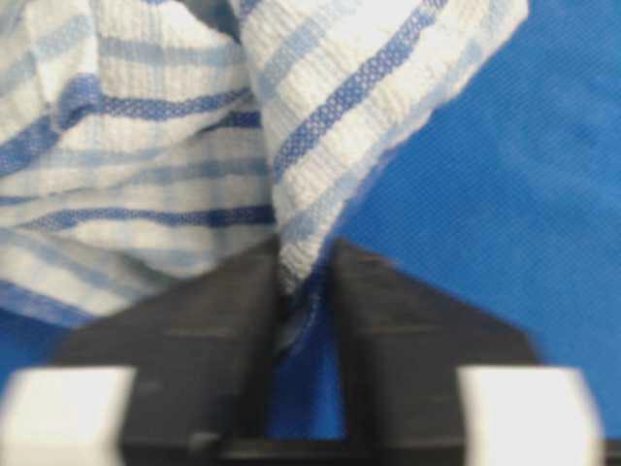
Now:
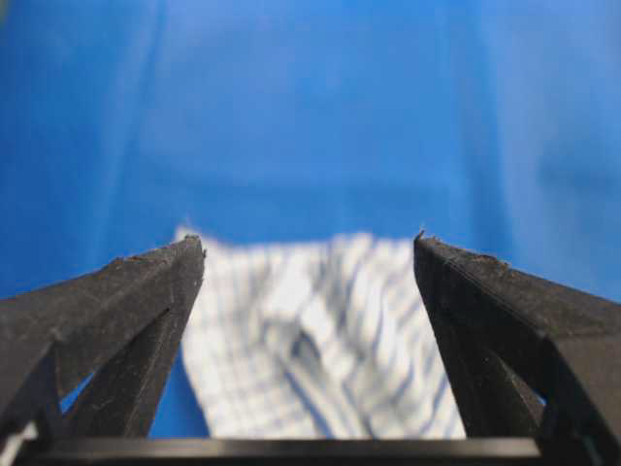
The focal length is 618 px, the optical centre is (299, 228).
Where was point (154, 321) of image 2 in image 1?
on the gripper
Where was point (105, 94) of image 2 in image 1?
out of view
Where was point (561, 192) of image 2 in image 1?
out of view
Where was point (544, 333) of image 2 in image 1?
on the gripper
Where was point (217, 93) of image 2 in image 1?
out of view
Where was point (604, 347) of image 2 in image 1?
on the gripper
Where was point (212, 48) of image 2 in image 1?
out of view
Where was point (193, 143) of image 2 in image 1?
out of view
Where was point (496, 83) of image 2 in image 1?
out of view
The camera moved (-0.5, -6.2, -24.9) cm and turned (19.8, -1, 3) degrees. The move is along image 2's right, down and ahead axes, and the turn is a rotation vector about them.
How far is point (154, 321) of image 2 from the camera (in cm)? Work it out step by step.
In image 1: it moves with the camera, so can't triangulate
Depth ≈ 14.1 cm
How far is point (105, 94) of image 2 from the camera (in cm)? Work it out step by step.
In image 1: out of view, so can't triangulate
Depth ≈ 53.9 cm
